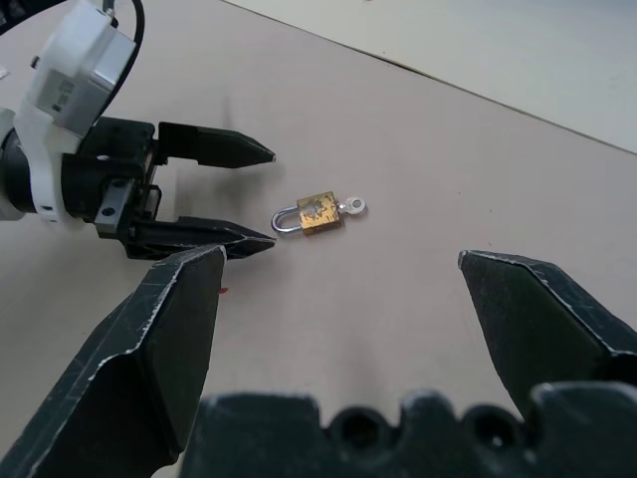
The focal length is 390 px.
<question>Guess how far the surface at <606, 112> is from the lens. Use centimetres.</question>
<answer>24.0</answer>
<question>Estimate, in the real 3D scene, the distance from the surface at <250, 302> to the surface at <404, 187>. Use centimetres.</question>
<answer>11.2</answer>
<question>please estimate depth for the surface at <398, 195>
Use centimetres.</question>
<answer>23.4</answer>
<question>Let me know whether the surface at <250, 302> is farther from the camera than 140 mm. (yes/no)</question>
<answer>Yes</answer>
